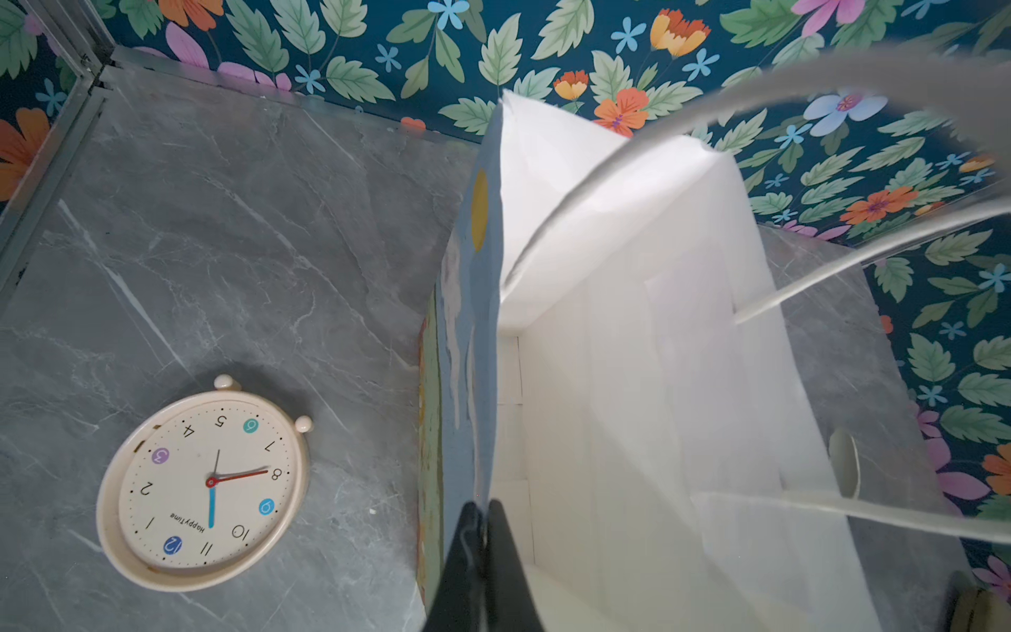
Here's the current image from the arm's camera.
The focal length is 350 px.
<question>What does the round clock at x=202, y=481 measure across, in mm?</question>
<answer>Close to 125 mm.</answer>
